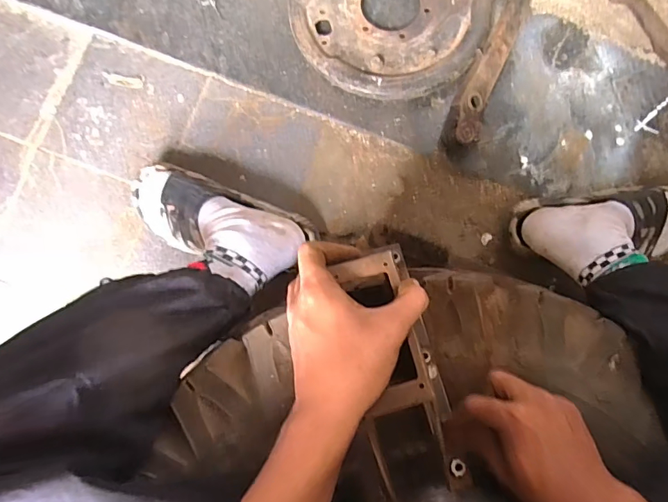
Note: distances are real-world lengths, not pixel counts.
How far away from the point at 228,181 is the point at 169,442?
1.174 ft

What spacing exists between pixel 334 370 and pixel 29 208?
614 mm

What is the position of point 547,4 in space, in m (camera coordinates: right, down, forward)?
(0.332, -0.379, 0.673)

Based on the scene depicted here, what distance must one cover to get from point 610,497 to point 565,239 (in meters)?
0.304

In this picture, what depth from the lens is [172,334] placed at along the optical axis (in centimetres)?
46.7

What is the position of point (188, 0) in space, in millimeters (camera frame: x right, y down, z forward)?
(-211, -371, 708)

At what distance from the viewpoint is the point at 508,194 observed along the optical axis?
0.659 m

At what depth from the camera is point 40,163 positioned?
0.714 m

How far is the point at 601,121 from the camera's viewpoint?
2.133 feet

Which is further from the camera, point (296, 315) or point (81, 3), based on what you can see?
point (81, 3)

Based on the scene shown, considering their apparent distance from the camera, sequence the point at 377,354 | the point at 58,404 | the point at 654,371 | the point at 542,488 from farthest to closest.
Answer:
1. the point at 654,371
2. the point at 58,404
3. the point at 542,488
4. the point at 377,354

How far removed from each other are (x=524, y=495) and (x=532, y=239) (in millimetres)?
330

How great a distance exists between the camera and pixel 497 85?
0.671 m

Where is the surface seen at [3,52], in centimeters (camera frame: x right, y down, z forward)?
(-47.0, -28.5, 71.9)

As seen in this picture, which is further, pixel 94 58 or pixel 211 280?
pixel 94 58

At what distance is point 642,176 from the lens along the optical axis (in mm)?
636

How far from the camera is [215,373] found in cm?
48.6

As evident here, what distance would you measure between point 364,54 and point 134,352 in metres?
0.497

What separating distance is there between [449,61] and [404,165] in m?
0.161

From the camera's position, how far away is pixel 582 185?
640 millimetres

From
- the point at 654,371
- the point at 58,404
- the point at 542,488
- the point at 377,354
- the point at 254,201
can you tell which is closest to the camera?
the point at 377,354

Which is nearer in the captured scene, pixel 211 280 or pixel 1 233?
pixel 211 280

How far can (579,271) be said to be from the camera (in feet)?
1.720
